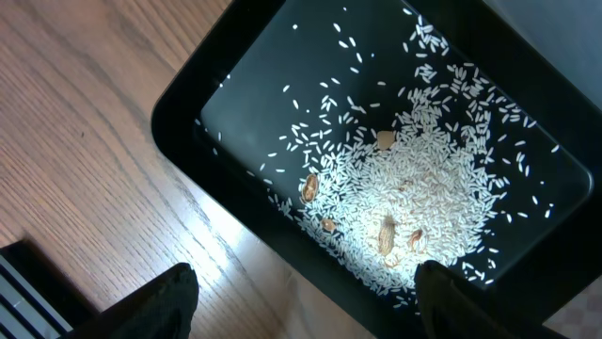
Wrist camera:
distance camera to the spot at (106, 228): 25.0 centimetres.
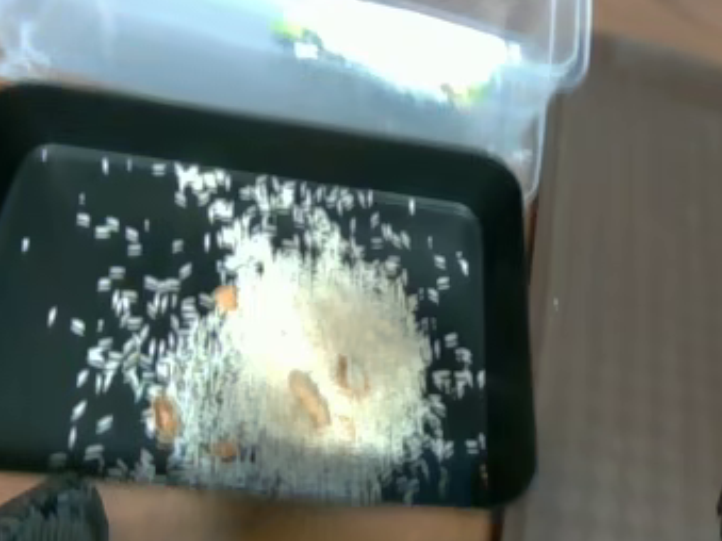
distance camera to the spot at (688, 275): 39.6 centimetres.
